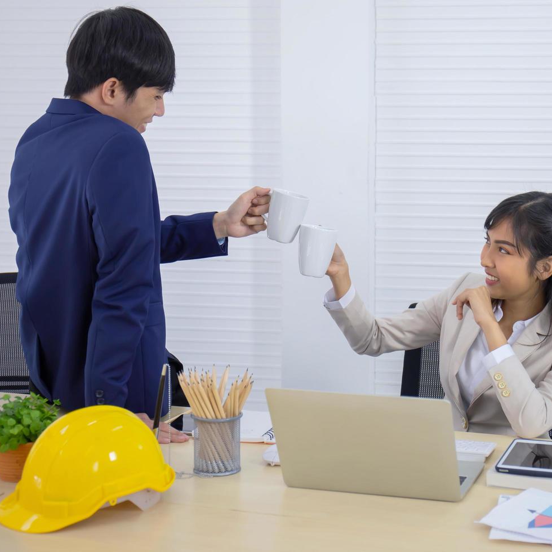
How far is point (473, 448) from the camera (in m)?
1.59
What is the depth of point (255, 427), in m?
1.75
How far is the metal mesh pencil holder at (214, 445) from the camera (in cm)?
144.4
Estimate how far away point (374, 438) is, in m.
1.31
